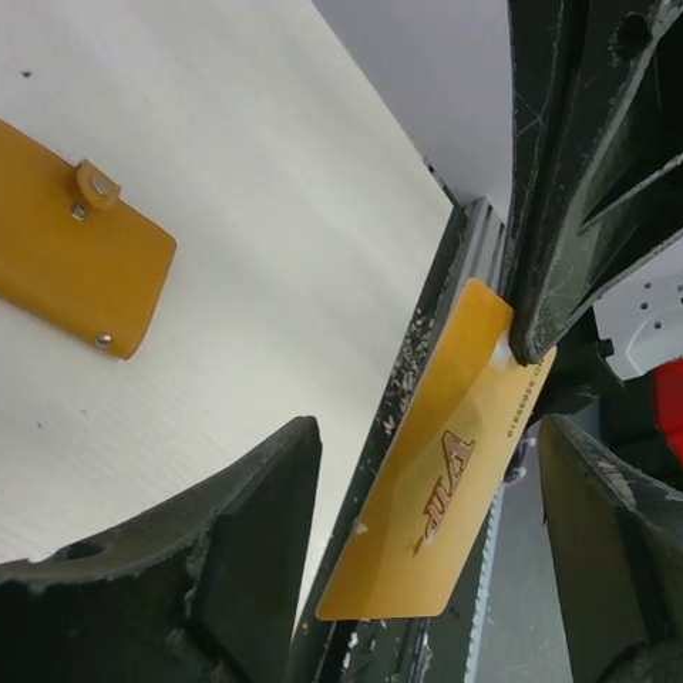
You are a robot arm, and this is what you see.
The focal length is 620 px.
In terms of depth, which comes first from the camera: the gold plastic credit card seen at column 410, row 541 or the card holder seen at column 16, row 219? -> The gold plastic credit card is in front.
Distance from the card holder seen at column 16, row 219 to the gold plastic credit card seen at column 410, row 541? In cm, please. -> 24.2 cm
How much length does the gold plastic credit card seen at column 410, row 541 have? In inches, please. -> It measures roughly 3.1 in.
